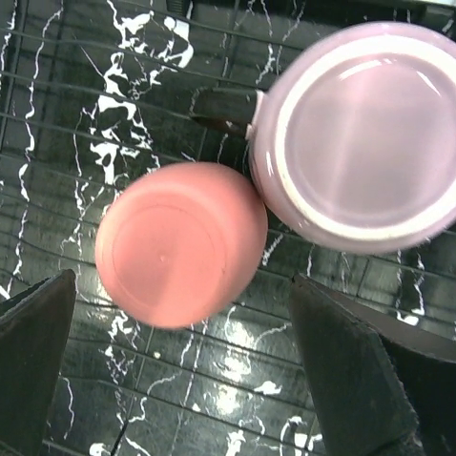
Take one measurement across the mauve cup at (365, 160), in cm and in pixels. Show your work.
Real span ~ 7.9 cm
Edge pixels: (316, 44), (402, 247)
Span in the image = sqrt((402 - 316)**2 + (247 - 44)**2) = 220 px
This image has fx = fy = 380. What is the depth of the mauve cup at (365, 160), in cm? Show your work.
Distance = focal length * real span / span in the image = 380 * 7.9 / 220 = 13.6 cm
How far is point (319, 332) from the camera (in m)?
0.116
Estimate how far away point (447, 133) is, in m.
0.127
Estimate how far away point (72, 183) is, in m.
0.268
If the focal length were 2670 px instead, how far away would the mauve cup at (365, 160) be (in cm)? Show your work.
Distance = focal length * real span / span in the image = 2670 * 7.9 / 220 = 95.9 cm
